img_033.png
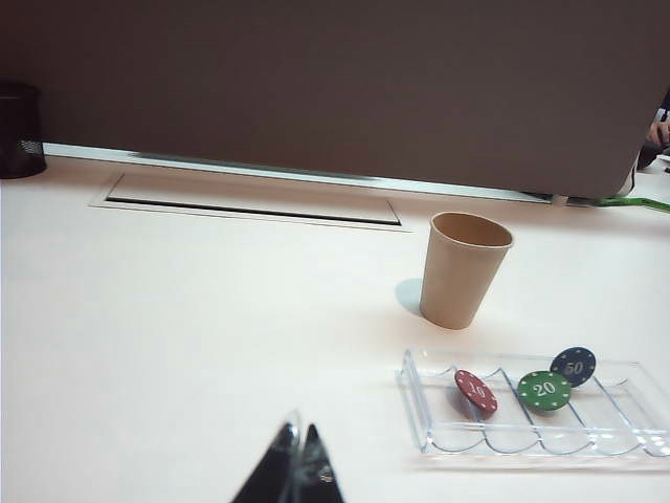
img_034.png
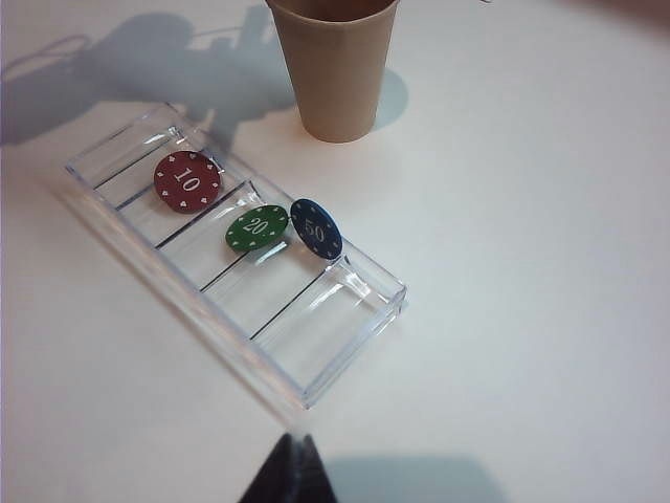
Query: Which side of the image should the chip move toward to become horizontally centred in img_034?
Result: Right
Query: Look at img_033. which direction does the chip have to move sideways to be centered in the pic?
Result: Left
